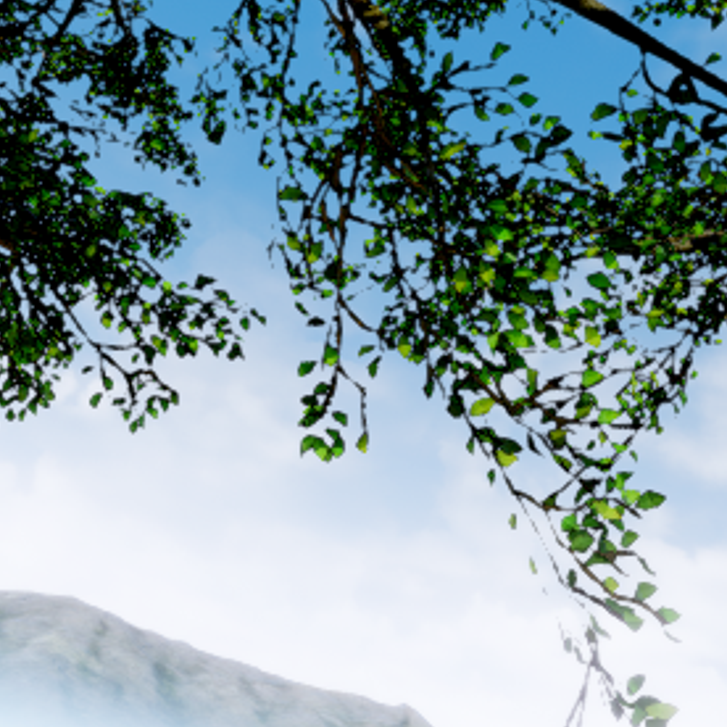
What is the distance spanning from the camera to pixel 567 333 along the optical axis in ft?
39.2

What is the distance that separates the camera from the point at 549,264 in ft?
25.5

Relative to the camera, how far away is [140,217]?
35.8ft

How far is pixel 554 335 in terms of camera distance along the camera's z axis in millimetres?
7482

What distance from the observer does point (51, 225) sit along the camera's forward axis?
10.8 metres

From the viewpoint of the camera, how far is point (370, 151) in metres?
18.4

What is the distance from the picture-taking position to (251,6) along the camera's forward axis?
596 inches

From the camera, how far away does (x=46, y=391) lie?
13020 mm
